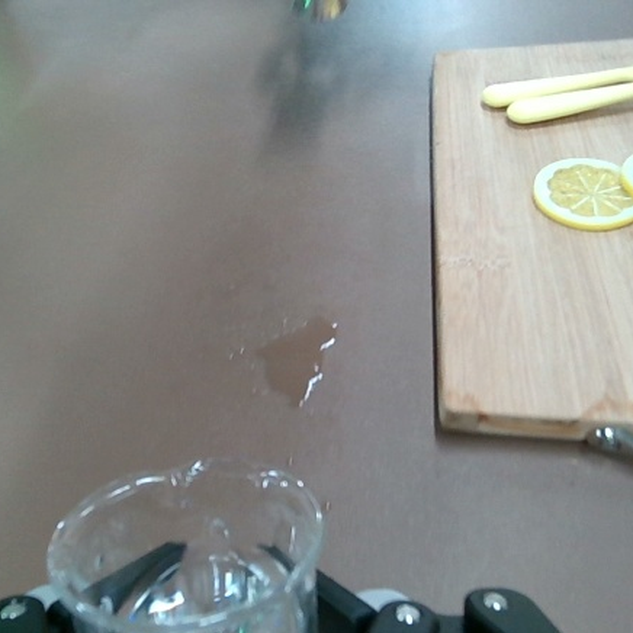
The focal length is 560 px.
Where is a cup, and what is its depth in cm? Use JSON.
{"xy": [183, 569], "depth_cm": 13.3}
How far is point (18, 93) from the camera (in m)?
0.545
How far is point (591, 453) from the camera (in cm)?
23.7
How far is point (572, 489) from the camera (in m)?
0.228
